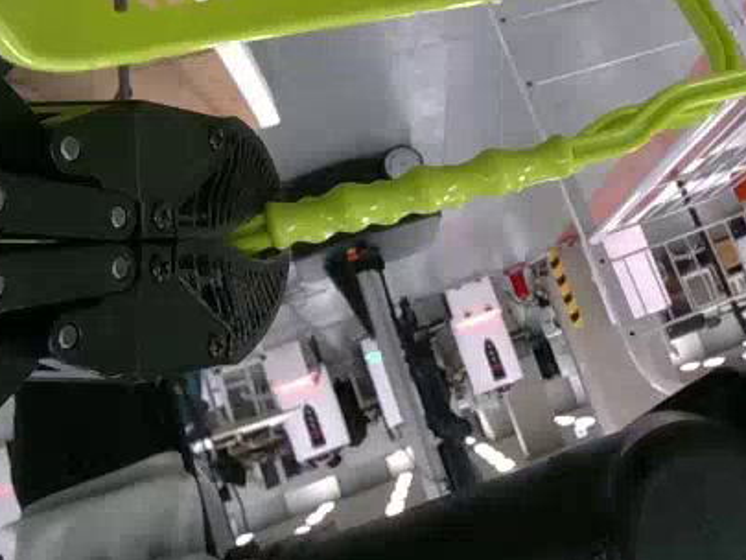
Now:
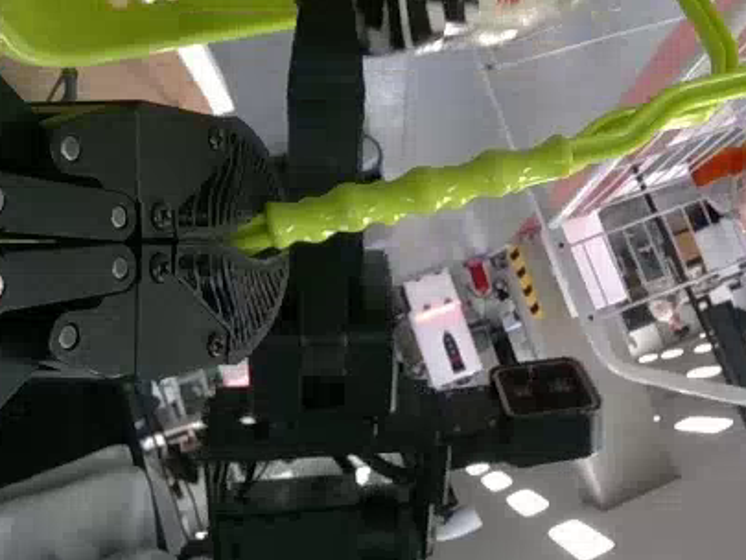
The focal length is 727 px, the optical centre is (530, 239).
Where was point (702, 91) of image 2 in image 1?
moved
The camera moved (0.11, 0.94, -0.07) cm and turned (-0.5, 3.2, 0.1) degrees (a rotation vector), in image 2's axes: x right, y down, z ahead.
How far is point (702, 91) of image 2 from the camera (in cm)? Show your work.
Same point in image 1: it moved, so can't triangulate
Estimated depth ≈ 19.9 cm
